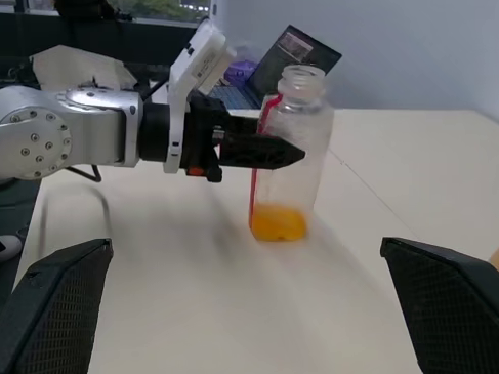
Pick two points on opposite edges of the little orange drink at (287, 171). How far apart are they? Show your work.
True size ≈ 16.1 cm
Opposite edges: (276, 239), (305, 65)
Apparent size = √((305 − 276)² + (239 − 65)²) = 176 px
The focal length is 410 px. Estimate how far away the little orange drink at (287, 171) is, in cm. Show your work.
Distance from the camera = focal length × true size ÷ apparent size = 410 × 16.1 ÷ 176 = 37.5 cm
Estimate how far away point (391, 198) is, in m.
0.49
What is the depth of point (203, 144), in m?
0.34
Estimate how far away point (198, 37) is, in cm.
31.4
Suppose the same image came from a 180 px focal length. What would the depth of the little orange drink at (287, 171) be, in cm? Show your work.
Distance from the camera = focal length × true size ÷ apparent size = 180 × 16.1 ÷ 176 = 16.5 cm
